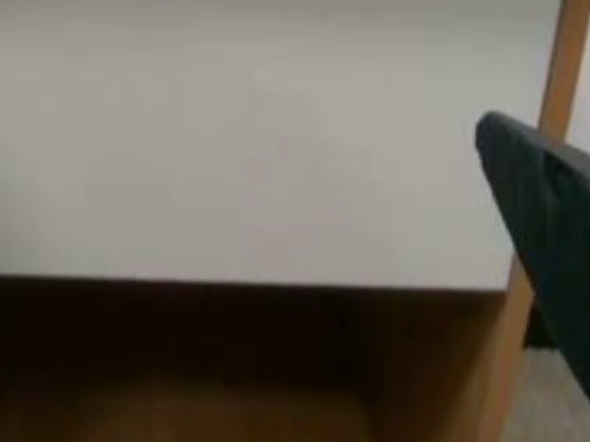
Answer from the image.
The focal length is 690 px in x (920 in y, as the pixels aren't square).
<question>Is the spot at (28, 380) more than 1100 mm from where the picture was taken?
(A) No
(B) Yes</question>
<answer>A</answer>
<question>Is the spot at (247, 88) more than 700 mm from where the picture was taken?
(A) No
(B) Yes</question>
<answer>A</answer>
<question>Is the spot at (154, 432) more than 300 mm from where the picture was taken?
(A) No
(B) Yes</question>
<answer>B</answer>
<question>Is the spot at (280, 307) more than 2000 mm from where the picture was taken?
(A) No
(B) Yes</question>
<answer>A</answer>
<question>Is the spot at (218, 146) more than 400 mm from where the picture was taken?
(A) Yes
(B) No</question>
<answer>B</answer>
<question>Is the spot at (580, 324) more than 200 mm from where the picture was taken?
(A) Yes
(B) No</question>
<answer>B</answer>
